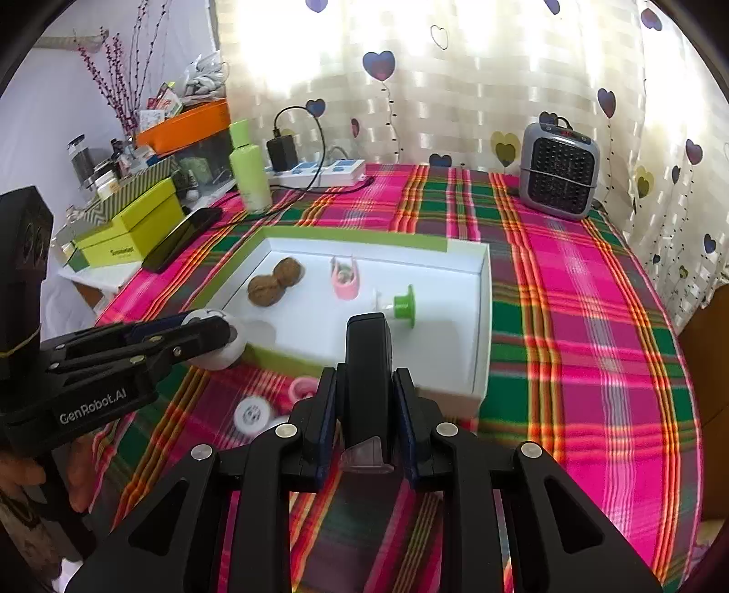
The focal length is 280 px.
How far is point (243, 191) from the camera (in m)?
0.379
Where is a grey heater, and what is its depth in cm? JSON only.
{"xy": [560, 161], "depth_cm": 26.6}
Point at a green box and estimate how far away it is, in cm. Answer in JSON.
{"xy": [137, 229], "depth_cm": 35.7}
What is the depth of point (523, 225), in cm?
31.2
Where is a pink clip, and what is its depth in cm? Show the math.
Location: (345, 277)
Edge pixels: (331, 278), (359, 278)
Apparent size = 359 − 331 = 28 px
Real size ≈ 2.5 cm
Distance from the camera = focal length × real size / apparent size = 280 × 2.5 / 28 = 25.0 cm
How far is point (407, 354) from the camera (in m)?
0.202
